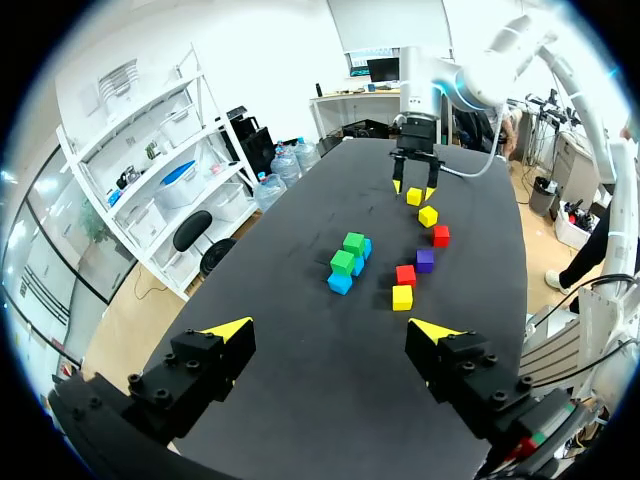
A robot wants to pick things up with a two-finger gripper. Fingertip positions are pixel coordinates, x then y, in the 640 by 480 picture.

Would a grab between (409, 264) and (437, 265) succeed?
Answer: Yes

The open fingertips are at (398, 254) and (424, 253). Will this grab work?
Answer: No

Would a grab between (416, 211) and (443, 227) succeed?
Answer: Yes

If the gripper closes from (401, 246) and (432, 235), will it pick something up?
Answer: No

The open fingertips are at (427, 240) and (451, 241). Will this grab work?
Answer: Yes

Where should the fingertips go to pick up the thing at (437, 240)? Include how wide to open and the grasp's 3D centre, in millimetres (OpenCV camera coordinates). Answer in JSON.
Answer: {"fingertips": [[427, 239], [451, 240]], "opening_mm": 52, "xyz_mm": [221, -9, 382]}

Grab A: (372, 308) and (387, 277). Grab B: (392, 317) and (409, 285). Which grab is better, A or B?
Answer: B

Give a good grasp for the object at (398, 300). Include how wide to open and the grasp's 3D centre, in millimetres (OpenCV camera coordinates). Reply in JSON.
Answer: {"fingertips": [[386, 301], [416, 300]], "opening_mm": 51, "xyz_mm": [118, 93, 322]}

